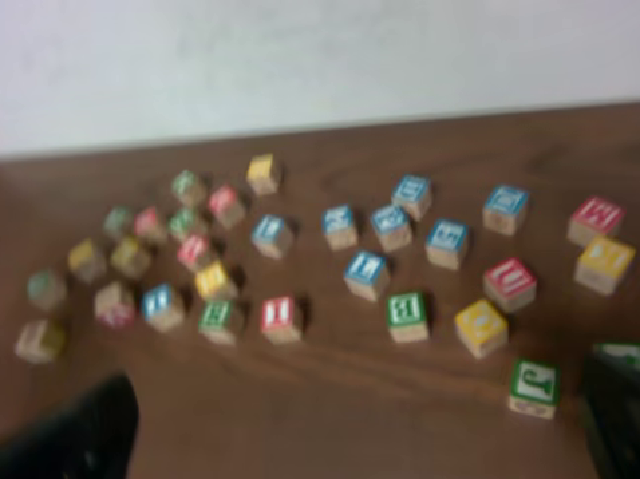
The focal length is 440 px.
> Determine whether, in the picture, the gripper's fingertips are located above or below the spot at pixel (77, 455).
above
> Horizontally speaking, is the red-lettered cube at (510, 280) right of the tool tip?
yes
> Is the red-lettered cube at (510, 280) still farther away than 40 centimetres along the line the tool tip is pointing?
no
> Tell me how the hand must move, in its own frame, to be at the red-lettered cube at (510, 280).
right: 13.7 centimetres; down: 11.0 centimetres; forward: 24.2 centimetres
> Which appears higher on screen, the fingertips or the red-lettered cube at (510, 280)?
the red-lettered cube at (510, 280)
